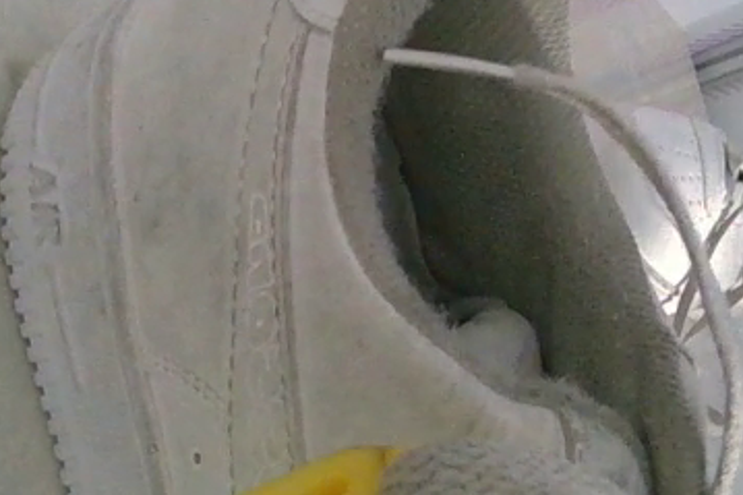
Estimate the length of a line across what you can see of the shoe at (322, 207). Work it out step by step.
Actual size ≈ 11.3 cm
Endpoints: (9, 260), (597, 162)
Apparent size = √((597 - 9)² + (260 - 162)²) = 596 px
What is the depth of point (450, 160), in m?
0.161
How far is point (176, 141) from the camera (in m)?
0.129
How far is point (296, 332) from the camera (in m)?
0.116
